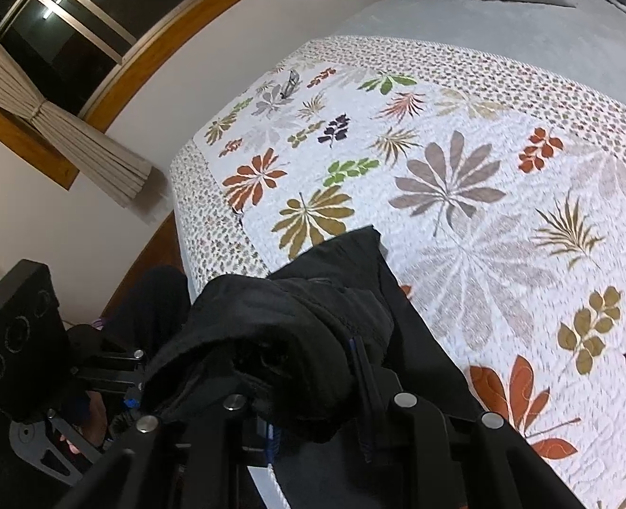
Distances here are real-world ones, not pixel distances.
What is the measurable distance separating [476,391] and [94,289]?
2.176m

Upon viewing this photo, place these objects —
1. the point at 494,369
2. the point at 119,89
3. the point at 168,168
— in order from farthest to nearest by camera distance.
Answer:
the point at 168,168 → the point at 119,89 → the point at 494,369

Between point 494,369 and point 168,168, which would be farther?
point 168,168

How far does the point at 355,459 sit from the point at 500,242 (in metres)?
0.269

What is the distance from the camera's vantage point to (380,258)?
343 millimetres

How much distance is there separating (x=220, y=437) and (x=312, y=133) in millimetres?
581

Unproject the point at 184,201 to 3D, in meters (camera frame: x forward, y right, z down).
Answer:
(0.726, -0.347, -0.147)

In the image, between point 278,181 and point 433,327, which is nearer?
point 433,327

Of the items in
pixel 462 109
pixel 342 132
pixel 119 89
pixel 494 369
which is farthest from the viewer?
pixel 119 89

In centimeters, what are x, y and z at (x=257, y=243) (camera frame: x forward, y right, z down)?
(47.6, -9.2, -1.8)

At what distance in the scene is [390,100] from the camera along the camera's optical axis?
0.498 m

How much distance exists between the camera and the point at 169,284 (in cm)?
53.7

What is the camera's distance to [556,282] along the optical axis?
0.685 feet

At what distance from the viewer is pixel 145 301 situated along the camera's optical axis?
50.6cm

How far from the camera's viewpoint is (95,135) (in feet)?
3.458

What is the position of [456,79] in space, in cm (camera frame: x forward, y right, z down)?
(43.8, 27.2, -34.1)

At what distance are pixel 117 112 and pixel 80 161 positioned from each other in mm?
314

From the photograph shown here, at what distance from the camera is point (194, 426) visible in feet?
0.219

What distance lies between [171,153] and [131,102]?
0.389m

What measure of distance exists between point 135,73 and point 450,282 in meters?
1.594

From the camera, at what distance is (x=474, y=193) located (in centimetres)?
31.7

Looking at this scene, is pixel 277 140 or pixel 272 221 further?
pixel 277 140

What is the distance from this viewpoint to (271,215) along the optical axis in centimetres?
49.6
